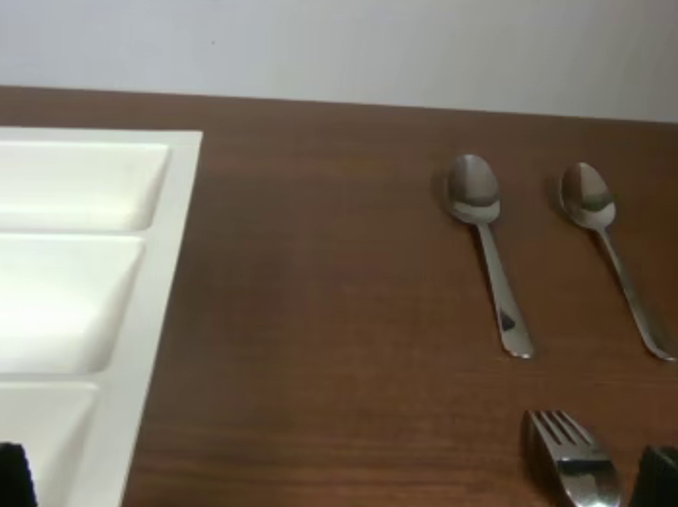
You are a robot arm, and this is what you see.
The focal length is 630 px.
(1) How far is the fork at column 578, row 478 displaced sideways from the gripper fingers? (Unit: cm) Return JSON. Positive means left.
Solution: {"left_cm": -10.7}
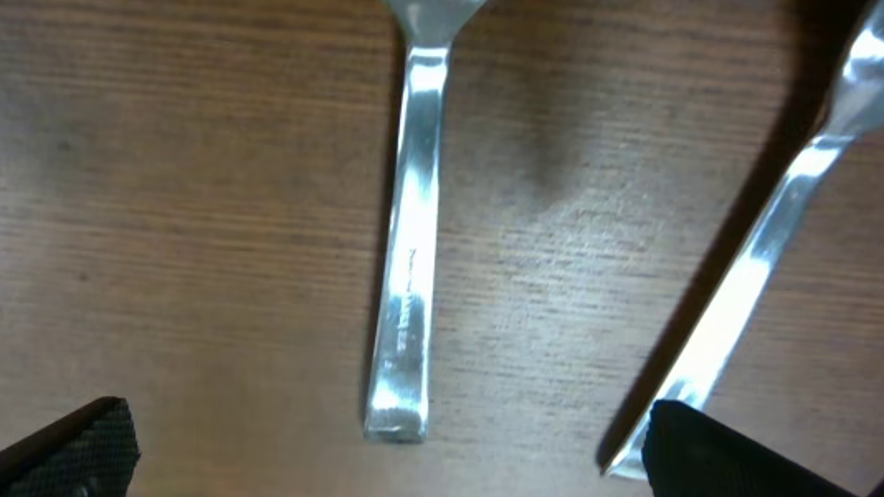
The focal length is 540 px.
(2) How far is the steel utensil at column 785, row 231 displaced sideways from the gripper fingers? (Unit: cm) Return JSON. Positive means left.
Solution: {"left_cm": -8.7}
